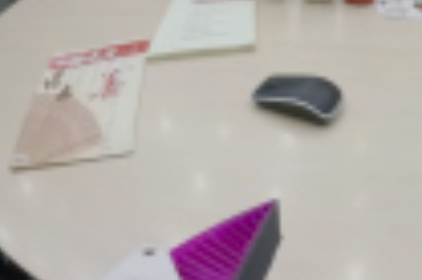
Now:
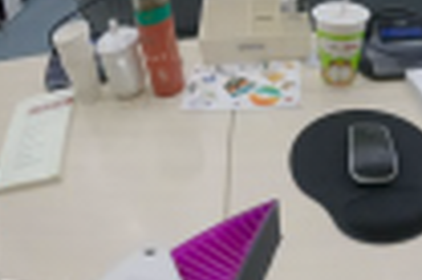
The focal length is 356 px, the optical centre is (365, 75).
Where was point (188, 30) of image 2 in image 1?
out of view
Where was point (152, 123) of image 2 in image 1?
[352, 20]
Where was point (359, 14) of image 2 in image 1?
out of view
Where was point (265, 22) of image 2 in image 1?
out of view
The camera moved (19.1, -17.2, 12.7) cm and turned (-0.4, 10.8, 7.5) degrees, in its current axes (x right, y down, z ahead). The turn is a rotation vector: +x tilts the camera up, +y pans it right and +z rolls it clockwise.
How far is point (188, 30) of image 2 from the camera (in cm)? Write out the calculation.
Same point in image 1: out of view, so can't triangulate
Depth ≈ 207.0 cm
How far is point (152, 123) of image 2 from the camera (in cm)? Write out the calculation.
Same point in image 1: (352, 20)
Lens distortion: too large to triangulate
Depth ≈ 50.1 cm
